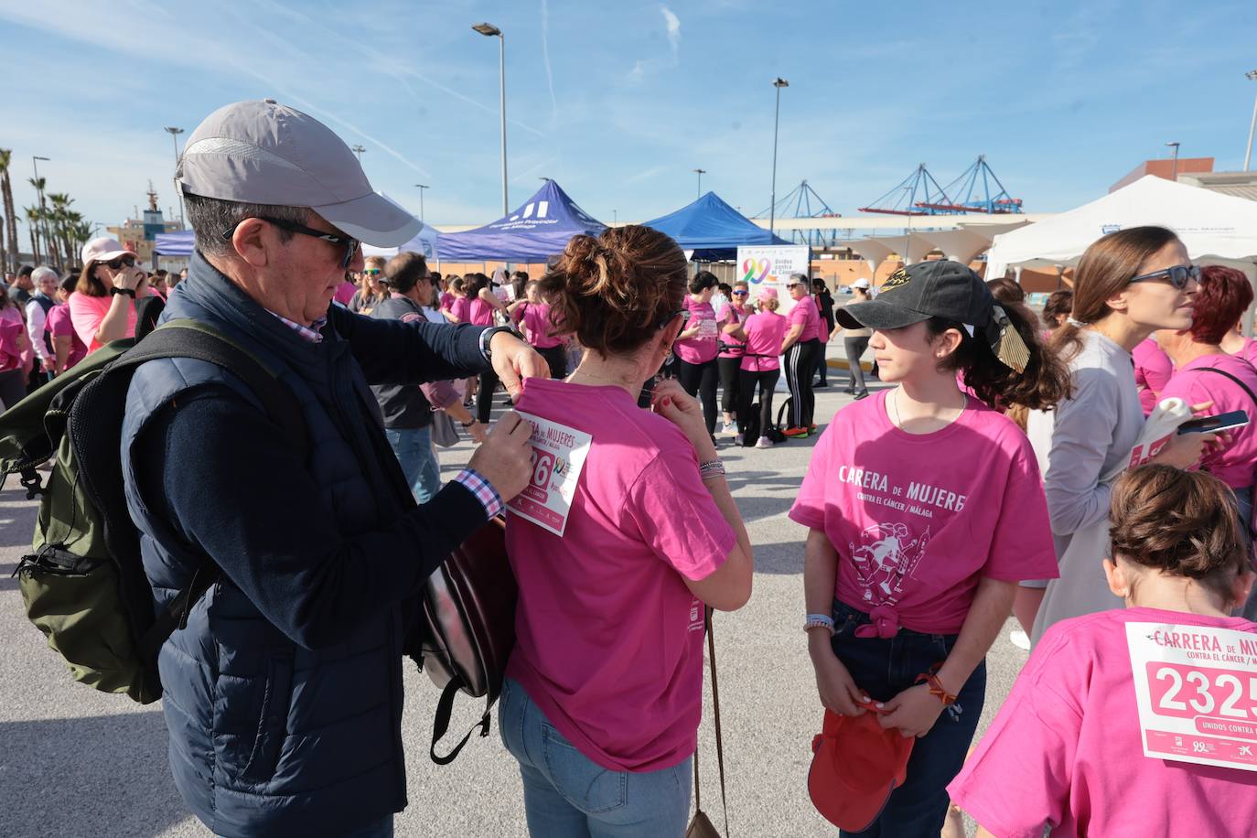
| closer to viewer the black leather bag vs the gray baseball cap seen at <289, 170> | the gray baseball cap |
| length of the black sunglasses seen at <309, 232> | 15.7 cm |
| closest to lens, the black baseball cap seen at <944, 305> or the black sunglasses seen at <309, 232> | the black sunglasses |
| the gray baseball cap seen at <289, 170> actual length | 26.8 cm |
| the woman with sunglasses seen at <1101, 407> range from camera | 148.4 cm |
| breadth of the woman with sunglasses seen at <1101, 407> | 33.6 cm |
